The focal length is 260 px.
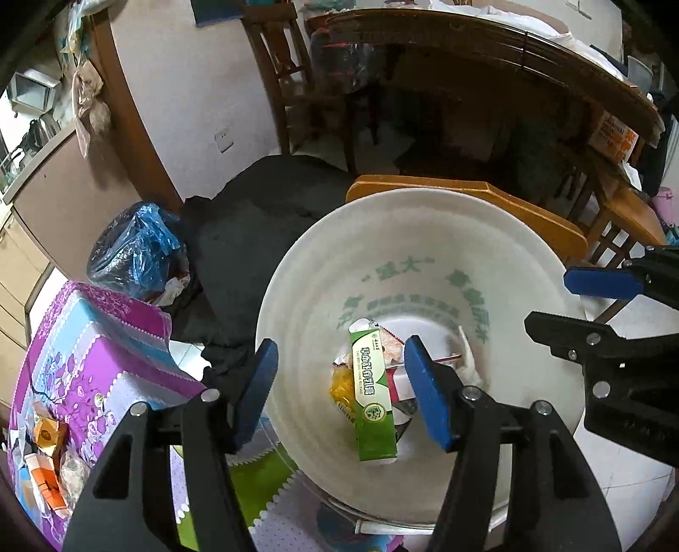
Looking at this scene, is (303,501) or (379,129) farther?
(379,129)

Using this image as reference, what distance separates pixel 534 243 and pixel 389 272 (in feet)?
0.549

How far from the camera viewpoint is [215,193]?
1035mm

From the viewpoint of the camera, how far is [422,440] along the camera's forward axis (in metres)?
0.277

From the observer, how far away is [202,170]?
0.915 meters

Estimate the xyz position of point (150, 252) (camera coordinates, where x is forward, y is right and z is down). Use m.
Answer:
(0.665, -0.613, -0.091)

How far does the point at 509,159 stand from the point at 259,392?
118.6cm

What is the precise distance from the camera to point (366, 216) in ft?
0.734

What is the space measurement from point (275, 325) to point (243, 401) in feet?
0.334

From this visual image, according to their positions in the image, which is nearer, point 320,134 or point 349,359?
point 349,359

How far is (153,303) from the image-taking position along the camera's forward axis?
733 mm

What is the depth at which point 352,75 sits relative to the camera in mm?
1109

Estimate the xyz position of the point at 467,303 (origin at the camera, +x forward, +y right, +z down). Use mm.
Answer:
(301, 158, 29)

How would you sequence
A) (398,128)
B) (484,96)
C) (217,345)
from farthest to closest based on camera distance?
(398,128) → (217,345) → (484,96)

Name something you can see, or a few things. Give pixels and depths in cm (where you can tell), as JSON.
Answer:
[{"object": "green carton", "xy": [371, 390], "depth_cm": 25.1}, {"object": "purple cloth", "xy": [93, 347]}, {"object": "blue plastic bag", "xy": [131, 254], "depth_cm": 61.8}, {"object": "white bucket", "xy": [296, 271], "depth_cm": 19.8}]

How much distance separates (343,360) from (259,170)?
3.212ft

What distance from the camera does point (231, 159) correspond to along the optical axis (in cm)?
104.0

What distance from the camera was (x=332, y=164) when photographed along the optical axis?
126.6 centimetres
